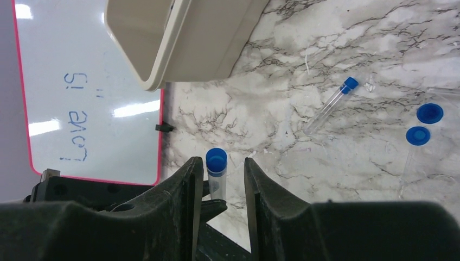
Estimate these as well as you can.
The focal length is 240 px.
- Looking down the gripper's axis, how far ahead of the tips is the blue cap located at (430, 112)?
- 2.2 centimetres.
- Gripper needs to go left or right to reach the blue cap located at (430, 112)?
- Right.
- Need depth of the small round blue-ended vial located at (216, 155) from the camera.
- 14.1 centimetres.
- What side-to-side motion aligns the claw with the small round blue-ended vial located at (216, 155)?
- Left by 0.4 centimetres.
